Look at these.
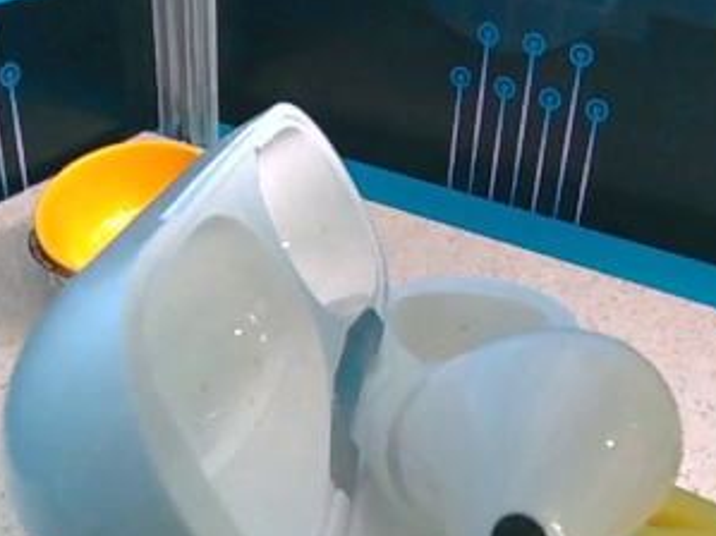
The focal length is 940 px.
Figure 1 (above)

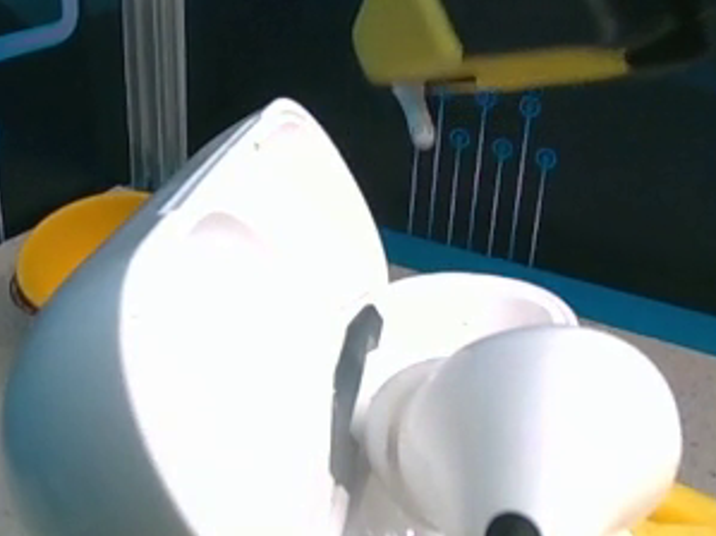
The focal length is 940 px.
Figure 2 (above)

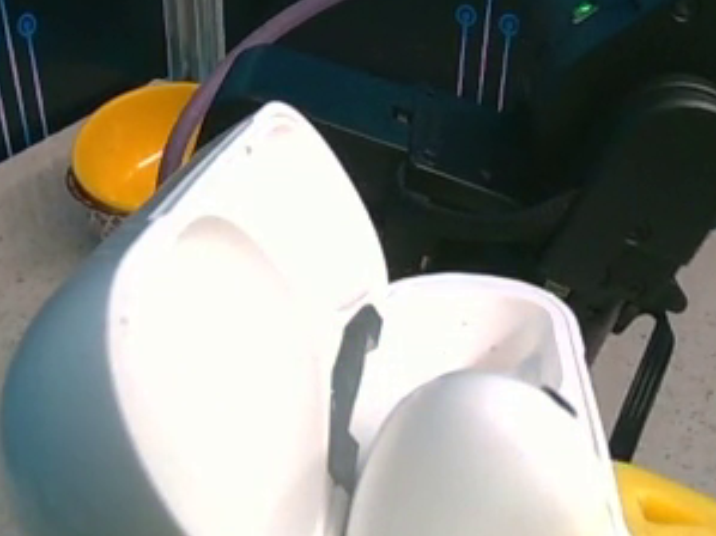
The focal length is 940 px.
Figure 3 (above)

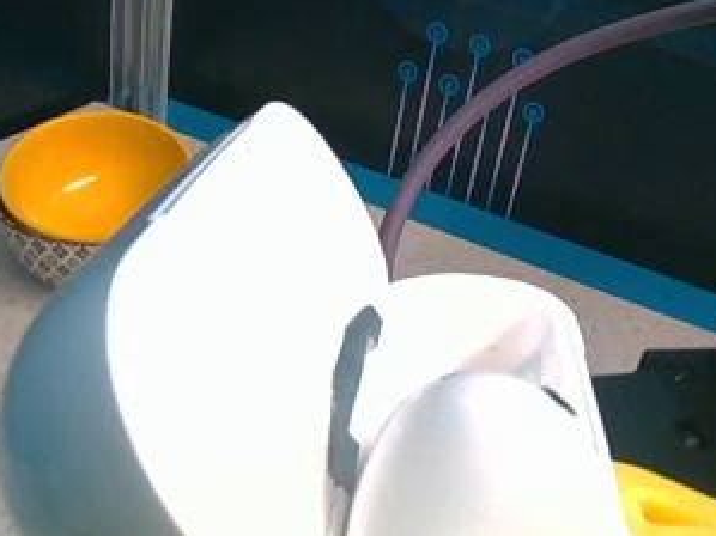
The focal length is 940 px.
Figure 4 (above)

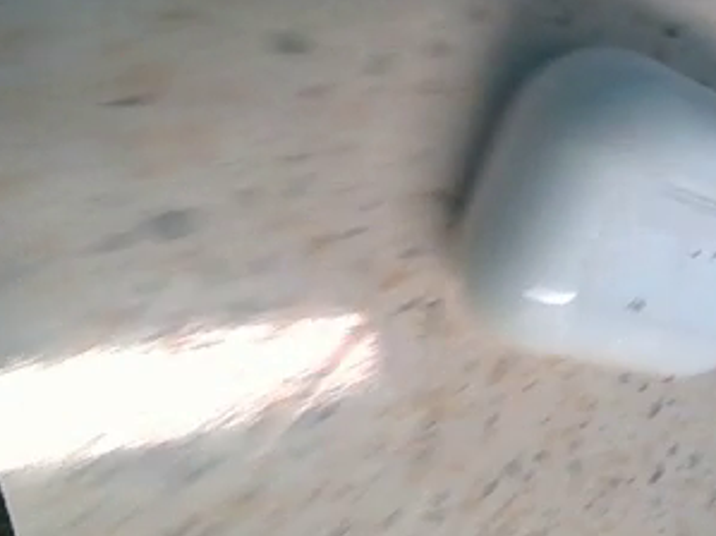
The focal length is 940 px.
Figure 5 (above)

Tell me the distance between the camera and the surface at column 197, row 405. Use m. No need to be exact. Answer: 0.13
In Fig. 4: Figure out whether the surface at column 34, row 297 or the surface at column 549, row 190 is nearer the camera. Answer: surface at column 34, row 297
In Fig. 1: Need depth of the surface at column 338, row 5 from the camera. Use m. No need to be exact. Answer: 0.74
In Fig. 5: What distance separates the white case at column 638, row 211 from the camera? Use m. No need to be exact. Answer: 0.12
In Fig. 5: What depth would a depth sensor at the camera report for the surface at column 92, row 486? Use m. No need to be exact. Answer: 0.13
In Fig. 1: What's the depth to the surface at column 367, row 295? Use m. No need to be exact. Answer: 0.09
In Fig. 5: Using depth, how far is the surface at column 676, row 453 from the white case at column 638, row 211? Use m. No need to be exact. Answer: 0.08
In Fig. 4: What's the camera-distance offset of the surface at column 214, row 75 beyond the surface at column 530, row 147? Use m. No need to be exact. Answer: 0.11
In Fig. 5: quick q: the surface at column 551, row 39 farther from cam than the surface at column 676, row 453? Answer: No.
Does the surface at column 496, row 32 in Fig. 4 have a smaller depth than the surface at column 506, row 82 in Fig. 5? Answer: No.
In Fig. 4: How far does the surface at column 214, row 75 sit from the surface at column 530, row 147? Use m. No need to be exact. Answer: 0.30
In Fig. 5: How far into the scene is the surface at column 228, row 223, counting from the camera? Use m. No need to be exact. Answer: 0.12
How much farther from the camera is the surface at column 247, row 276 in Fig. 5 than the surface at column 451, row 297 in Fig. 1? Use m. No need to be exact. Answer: 0.03
